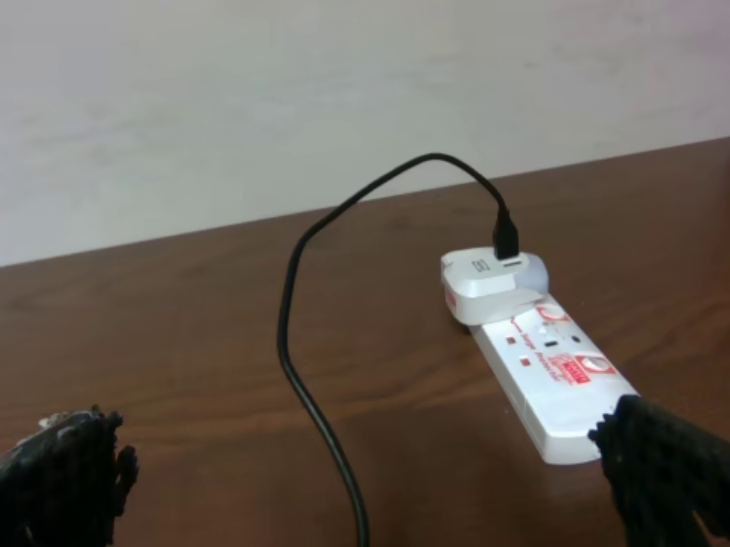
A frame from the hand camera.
- I want to know how far the spot at pixel <165, 207> is from the camera. Measure in cm.
- 59.6 cm.
- Camera distance of the spot at pixel <239, 249>, in cm?
- 55.7 cm.
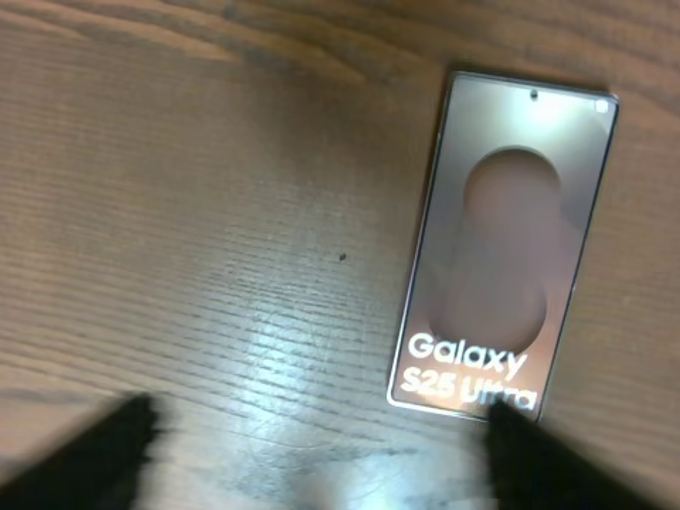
- I want to know how far the spot at pixel <529, 157> is from the camera. Measure in cm.
- 22.4 cm.
- Camera distance of the spot at pixel <539, 81>, in cm?
- 22.1 cm.
